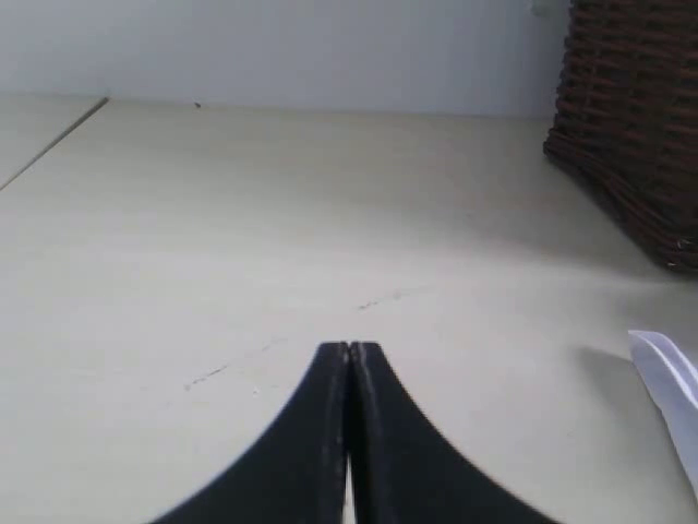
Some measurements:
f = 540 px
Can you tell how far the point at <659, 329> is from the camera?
14.4 inches
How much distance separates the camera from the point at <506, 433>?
11.8 inches
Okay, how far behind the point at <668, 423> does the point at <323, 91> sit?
14.2 inches
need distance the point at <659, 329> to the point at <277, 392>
10.2 inches
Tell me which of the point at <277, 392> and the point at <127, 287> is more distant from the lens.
the point at <127, 287>
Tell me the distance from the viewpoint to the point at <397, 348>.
13.7 inches
